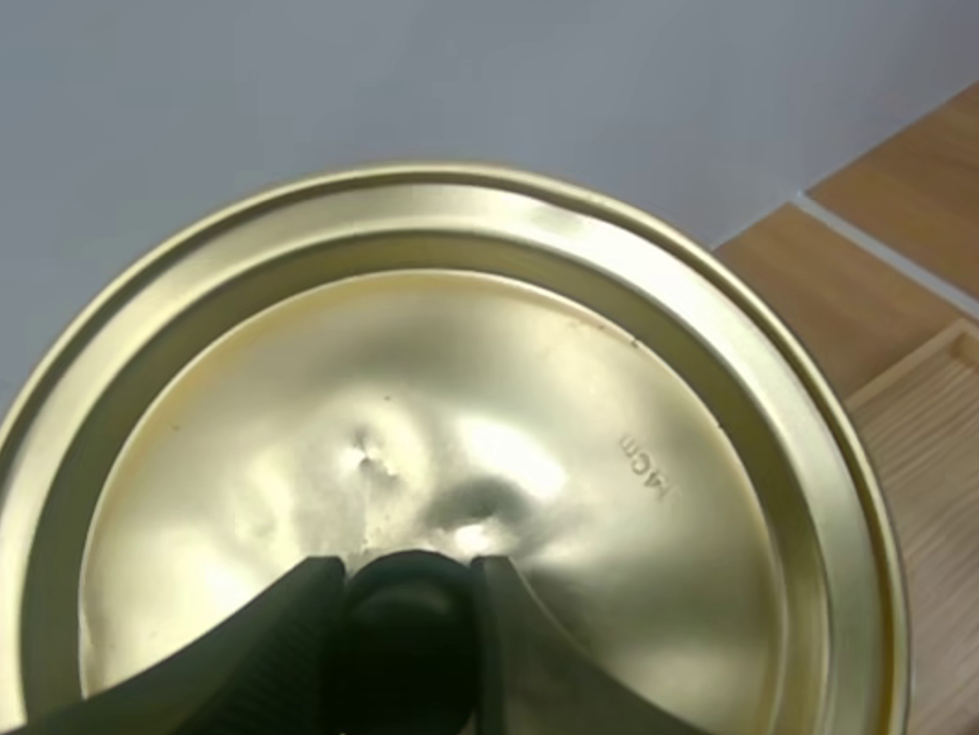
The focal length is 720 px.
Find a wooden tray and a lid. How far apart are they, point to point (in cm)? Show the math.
Wooden tray: pixel (963, 421), depth ≈ 39.8 cm
Lid: pixel (461, 361), depth ≈ 14.3 cm
Offset in the image plane ≈ 27.2 cm
Depth offset = 39.8 - 14.3 = 25.5 cm
Straight-line distance = sqrt(offset in the image plane^2 + depth offset^2) = sqrt(27.2^2 + 25.5^2) = 37.3 cm
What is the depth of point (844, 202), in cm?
51.6
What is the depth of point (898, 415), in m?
0.407
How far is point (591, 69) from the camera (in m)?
0.344
